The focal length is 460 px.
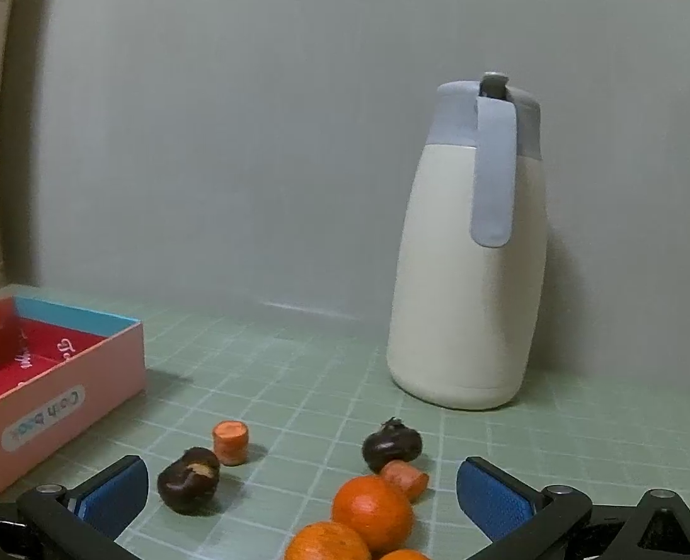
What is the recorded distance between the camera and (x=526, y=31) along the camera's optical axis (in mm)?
442

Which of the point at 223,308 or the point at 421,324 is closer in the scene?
the point at 421,324

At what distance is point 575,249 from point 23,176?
80.2cm

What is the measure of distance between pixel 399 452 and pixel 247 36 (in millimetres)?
498

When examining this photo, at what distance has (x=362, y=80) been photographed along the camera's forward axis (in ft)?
1.630

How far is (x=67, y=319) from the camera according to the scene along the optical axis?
35.9 centimetres

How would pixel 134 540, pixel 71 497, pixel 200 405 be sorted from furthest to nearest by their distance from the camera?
pixel 200 405 → pixel 134 540 → pixel 71 497

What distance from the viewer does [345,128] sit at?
0.510m

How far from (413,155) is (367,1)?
194 millimetres

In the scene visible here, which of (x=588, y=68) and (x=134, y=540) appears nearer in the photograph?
(x=134, y=540)

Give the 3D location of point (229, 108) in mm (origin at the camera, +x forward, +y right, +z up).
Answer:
(539, -135, 213)

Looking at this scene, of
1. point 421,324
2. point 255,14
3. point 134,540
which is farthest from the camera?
point 255,14

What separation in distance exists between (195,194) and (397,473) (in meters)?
0.442

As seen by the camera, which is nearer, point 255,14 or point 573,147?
point 573,147

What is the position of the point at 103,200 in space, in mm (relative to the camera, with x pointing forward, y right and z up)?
(605, -338, 124)

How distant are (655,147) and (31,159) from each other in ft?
2.849

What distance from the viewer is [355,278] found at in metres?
0.535

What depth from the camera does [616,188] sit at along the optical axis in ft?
1.465

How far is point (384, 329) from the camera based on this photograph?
1.760 ft

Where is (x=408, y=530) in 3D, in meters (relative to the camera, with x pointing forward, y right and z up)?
(0.203, 0.033, -0.118)

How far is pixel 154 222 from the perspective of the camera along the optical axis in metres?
0.589

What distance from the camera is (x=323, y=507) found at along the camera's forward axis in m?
0.241

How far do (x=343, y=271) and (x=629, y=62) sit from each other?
0.419 metres
